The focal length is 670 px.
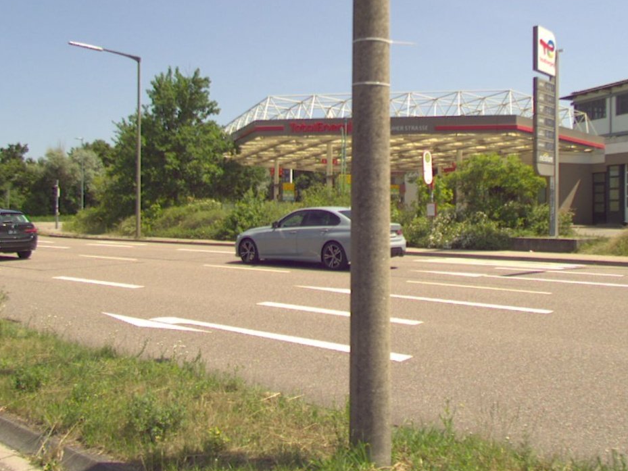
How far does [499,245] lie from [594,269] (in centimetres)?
577

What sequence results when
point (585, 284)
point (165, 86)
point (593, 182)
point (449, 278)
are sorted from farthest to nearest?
point (593, 182)
point (165, 86)
point (449, 278)
point (585, 284)

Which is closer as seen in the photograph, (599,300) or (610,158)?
(599,300)

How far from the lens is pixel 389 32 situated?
3320 mm

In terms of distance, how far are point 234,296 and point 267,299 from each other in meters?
0.73

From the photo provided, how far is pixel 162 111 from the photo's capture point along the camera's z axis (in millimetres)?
38415

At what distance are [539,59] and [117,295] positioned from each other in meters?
15.6

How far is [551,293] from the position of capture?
11109mm

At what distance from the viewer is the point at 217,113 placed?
131 ft

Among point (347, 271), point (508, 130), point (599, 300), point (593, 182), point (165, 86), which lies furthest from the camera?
point (593, 182)

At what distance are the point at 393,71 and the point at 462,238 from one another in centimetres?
1983

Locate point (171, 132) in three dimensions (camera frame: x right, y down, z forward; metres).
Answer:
(-8.36, -5.88, 39.15)

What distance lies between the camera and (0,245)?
17469mm

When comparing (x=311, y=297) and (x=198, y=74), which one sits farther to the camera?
(x=198, y=74)

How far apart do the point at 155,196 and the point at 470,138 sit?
17496 mm

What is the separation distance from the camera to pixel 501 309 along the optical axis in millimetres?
9432

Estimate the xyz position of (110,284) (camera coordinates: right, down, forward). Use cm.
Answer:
(-394, 92, 1309)

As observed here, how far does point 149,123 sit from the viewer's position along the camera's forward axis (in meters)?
37.7

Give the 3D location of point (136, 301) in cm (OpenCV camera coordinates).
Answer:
(-278, 101, 1065)

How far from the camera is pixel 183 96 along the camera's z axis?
125 ft

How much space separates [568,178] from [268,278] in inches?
1241

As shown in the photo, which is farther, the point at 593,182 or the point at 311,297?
the point at 593,182

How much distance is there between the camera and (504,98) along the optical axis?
121 ft
